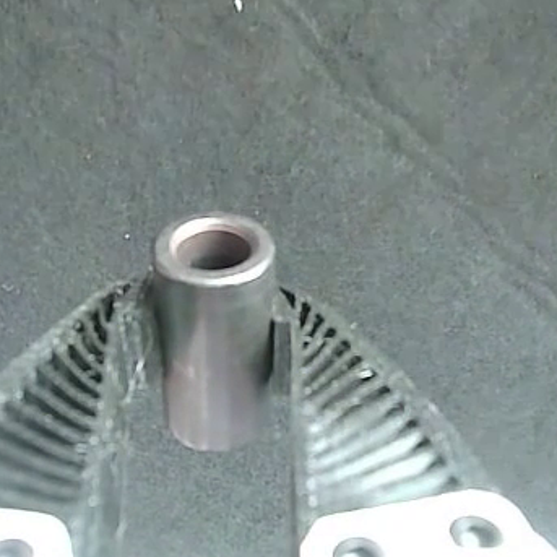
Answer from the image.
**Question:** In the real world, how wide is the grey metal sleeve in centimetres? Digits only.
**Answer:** 2

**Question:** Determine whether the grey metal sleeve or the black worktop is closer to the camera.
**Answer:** grey metal sleeve

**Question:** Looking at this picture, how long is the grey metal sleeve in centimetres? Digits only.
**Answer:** 4

